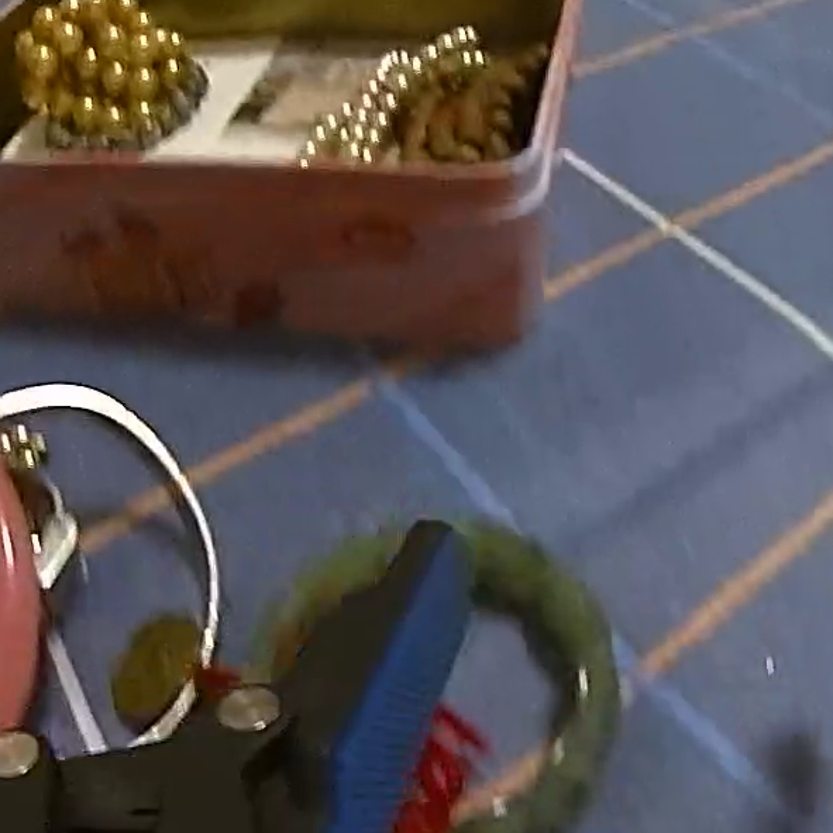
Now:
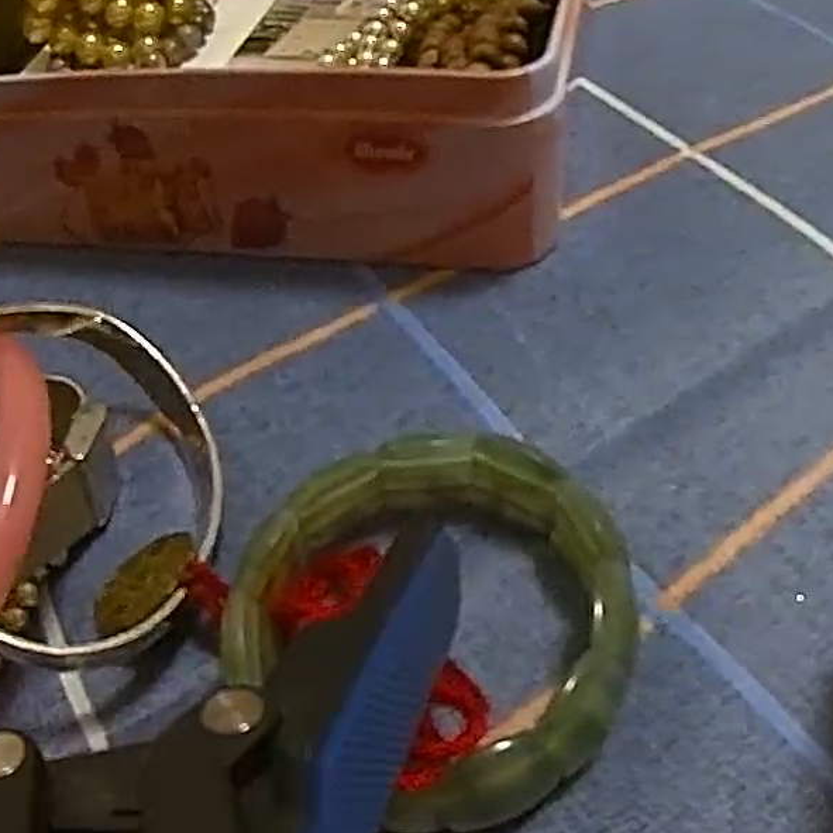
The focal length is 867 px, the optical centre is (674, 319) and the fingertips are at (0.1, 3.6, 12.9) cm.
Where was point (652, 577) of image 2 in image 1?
[633, 647]
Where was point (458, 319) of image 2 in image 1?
[449, 400]
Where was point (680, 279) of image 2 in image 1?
[660, 357]
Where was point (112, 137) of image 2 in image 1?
[116, 219]
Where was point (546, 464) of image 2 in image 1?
[533, 543]
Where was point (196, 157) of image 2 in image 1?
[197, 239]
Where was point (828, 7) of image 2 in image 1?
[806, 70]
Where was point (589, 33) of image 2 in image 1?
[574, 102]
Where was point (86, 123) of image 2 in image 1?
[90, 204]
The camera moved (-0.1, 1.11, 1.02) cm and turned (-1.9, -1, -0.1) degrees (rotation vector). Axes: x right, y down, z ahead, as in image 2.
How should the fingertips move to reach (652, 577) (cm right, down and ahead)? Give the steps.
In image 1: (633, 647)
Lens distortion: too large to triangulate
Estimated depth: about 14.1 cm
Right of the camera = (x - centre x) * depth / focal length = (652 - 674) * 14.1 / 867 = -0.4 cm
Down from the camera = (y - centre y) * depth / focal length = (577 - 319) * 14.1 / 867 = 4.2 cm
Offset = (right, down, depth) - fingertips = (-0.4, 4.2, 14.1) - (0.1, 3.6, 12.9) = (-0.5, 0.6, 1.2) cm
Would the fingertips close on that exact spot? maybe
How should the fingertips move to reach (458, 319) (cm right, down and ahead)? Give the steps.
In image 1: (449, 400)
Lens distortion: small
Corrected for the turn = (449, 400) rotated by (1.9, 1, 0.1) degrees = (466, 370)
Parallax in y = 370 - 319 = 51 px
Pixels from centre = 370 - 319 = 51 px
Depth = (focal length * move down - pixels from centre * move ahead) / parallax = (867 * 1.11 - 51 * 1.02) / 51 = (962.37 - 52.02) / 51 = 910.35 / 51 = 17.9 cm
Right of the camera = (x - centre x) * depth / focal length = (458 - 674) * 17.9 / 867 = -4.5 cm
Down from the camera = (y - centre y) * depth / focal length = (319 - 319) * 17.9 / 867 = 0.0 cm
Offset = (right, down, depth) - fingertips = (-4.5, 0.0, 17.9) - (0.1, 3.6, 12.9) = (-4.6, -3.6, 5.0) cm
Would the fingertips close on that exact spot? no
